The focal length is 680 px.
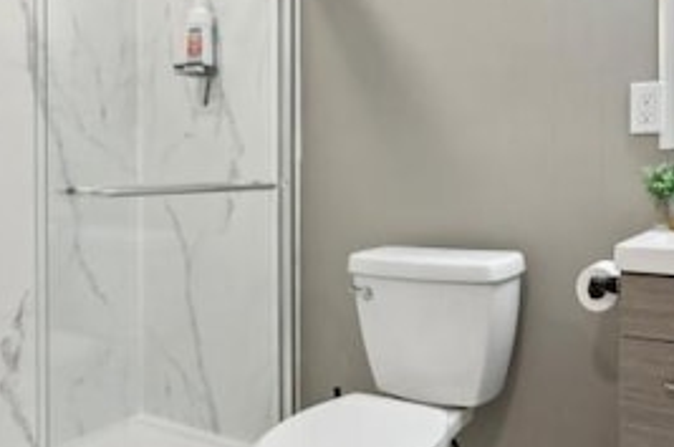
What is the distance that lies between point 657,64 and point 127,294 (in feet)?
5.11

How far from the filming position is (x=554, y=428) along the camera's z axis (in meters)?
1.77

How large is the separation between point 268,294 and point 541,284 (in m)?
0.88

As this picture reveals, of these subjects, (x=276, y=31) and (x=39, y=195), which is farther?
(x=276, y=31)

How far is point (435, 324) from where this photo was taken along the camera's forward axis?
1686 mm

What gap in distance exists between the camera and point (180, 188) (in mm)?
2104

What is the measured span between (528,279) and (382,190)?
504 millimetres

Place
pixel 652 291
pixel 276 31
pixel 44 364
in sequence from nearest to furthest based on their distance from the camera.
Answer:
pixel 652 291, pixel 44 364, pixel 276 31

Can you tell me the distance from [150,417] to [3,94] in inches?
44.6

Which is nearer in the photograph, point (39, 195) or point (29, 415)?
point (39, 195)

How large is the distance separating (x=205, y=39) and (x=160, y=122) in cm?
30

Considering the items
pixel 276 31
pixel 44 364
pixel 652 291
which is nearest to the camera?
pixel 652 291

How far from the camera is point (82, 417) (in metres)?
1.87

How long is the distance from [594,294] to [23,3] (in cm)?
200

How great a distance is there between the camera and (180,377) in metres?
2.18

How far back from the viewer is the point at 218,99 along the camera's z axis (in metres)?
2.15

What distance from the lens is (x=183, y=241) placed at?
2.16 meters

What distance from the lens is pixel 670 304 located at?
1201mm

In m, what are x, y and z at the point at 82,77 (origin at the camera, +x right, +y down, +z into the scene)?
(-0.67, -0.39, 1.83)

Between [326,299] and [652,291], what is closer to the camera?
[652,291]

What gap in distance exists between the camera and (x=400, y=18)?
6.32 ft

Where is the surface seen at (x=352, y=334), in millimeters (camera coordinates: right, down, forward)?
(57, 335, 2115)

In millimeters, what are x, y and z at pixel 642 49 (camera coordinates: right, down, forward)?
(743, -423, 1562)
